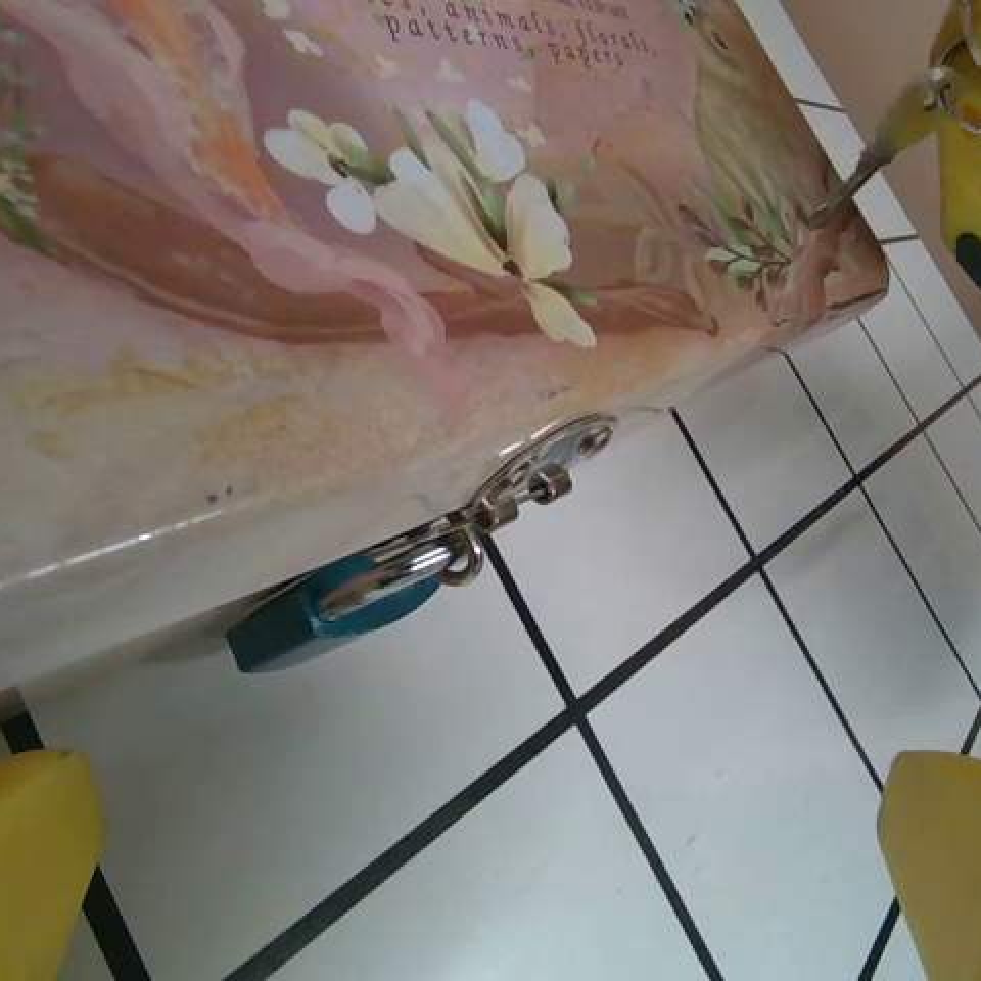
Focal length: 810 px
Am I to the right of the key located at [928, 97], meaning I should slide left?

No

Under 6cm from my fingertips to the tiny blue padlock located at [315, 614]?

Yes

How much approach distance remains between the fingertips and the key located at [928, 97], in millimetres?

76

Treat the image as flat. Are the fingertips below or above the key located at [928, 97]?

Below

